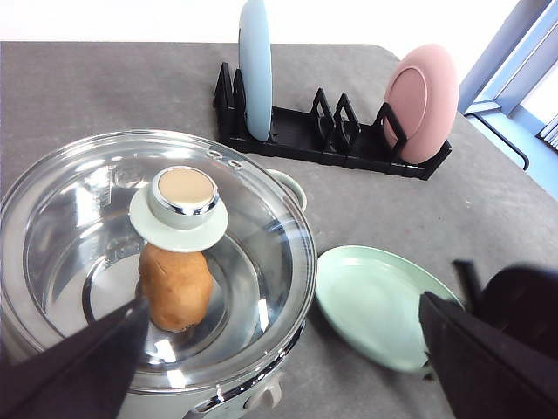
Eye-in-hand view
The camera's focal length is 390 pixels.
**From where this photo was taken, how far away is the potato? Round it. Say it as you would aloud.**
Thirty-four centimetres

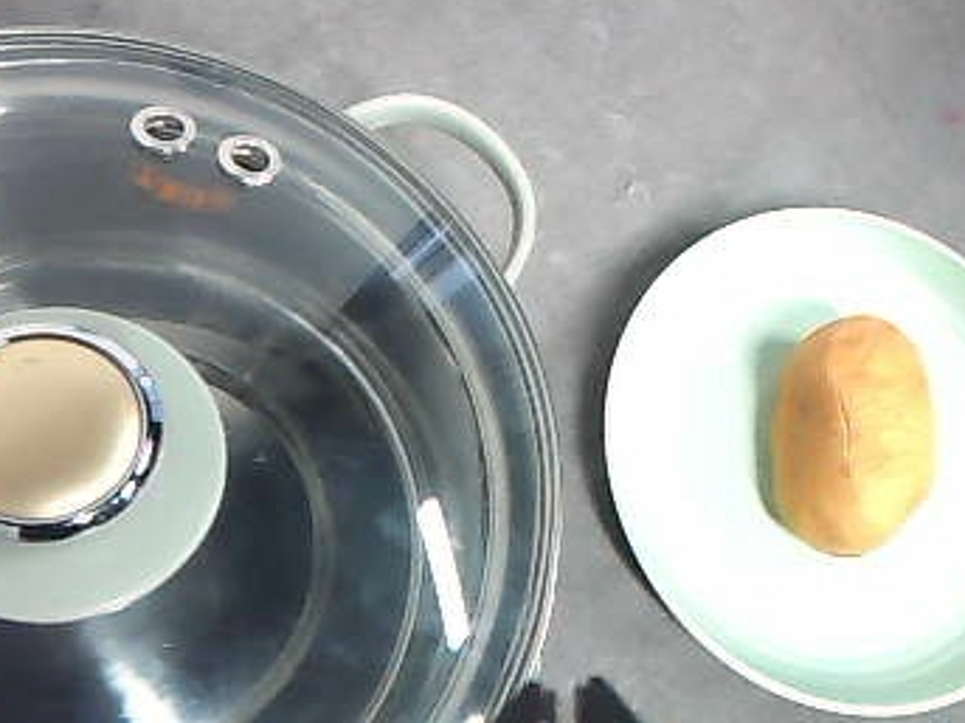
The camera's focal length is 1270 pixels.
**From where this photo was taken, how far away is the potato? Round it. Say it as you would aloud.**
Forty-seven centimetres

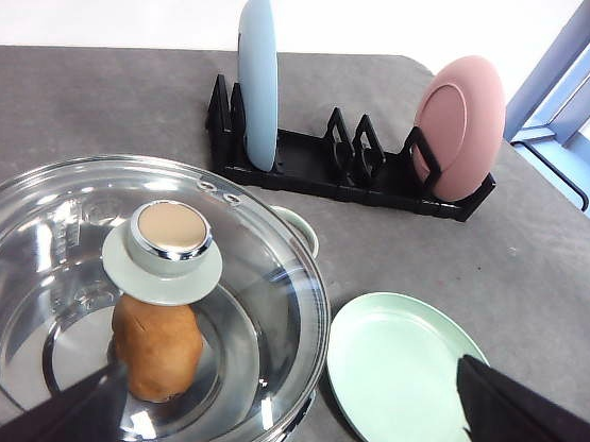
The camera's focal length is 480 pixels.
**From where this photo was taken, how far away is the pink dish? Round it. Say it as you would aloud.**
Sixty-four centimetres

